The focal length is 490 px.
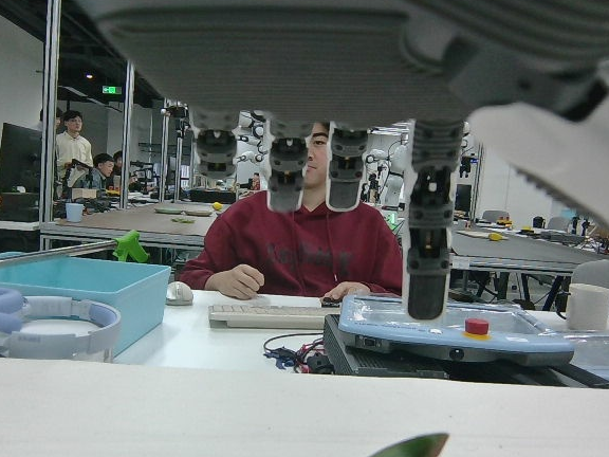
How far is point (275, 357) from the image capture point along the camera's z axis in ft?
2.497

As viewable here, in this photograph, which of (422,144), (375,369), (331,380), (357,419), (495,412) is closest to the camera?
(422,144)

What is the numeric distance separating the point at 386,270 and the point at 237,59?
1337mm

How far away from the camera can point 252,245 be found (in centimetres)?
136.8

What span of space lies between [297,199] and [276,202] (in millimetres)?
11

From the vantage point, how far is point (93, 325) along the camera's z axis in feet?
2.139

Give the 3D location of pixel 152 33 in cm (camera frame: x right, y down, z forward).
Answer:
(-2.6, -3.4, 8.4)

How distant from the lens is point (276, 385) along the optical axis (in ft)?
1.527

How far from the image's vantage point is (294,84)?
0.096 m

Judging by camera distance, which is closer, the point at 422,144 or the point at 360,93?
the point at 360,93

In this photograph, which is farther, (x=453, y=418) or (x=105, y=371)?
(x=105, y=371)

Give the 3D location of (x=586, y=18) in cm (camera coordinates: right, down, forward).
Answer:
(4.1, -3.0, 7.1)

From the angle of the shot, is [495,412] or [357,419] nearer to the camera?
[357,419]

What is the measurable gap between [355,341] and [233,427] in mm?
280

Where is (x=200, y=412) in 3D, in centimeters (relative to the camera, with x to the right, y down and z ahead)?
(-8.6, 15.2, 40.2)

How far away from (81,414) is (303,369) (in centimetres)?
37.3

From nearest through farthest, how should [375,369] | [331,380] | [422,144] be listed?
1. [422,144]
2. [331,380]
3. [375,369]

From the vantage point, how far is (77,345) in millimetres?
525

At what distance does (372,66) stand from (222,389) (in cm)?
40.8

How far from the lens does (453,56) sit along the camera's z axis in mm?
84

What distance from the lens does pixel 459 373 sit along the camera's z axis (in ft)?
2.071

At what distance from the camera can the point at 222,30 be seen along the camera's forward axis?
3.30 inches
